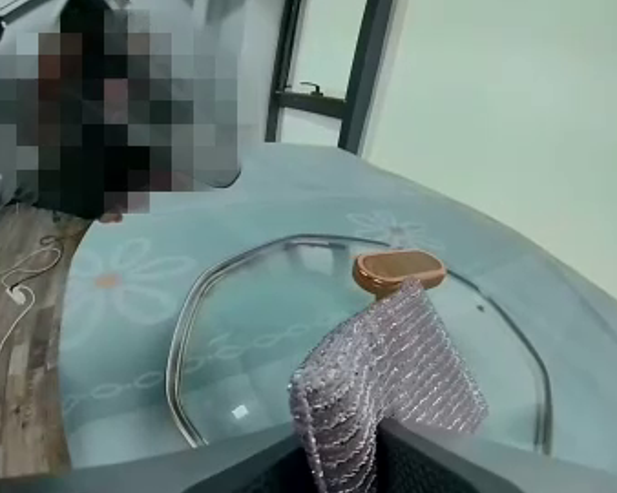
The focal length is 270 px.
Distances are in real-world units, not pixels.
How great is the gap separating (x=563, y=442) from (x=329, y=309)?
0.728ft

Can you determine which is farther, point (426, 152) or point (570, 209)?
point (426, 152)

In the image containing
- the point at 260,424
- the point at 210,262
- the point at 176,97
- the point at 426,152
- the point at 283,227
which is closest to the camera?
the point at 176,97

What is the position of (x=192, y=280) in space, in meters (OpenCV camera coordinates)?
(-0.106, 0.029, 0.246)

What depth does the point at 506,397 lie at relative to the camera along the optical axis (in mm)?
159

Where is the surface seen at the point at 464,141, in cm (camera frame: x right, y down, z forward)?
(58.7, -42.5, 94.0)

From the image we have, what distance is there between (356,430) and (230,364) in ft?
0.400

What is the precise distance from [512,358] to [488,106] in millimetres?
1005

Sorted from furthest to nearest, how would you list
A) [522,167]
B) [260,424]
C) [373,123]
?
[373,123] > [522,167] > [260,424]

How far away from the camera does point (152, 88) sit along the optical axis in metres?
0.109

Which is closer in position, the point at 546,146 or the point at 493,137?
the point at 546,146

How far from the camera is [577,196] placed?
616 mm

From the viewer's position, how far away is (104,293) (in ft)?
0.700

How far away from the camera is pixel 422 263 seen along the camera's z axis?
181 mm

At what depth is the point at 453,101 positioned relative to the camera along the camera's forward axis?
950 millimetres

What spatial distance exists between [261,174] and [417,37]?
1.067 m

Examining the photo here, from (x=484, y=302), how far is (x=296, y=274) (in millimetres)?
217

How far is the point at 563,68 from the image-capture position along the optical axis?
58.4cm

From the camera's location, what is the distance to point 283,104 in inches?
76.25

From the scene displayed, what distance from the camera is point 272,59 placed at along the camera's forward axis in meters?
1.860

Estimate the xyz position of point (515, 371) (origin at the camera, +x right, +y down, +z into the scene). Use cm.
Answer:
(18.0, 10.7, 18.2)

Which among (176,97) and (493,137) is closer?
(176,97)

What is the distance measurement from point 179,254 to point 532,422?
1.153 feet
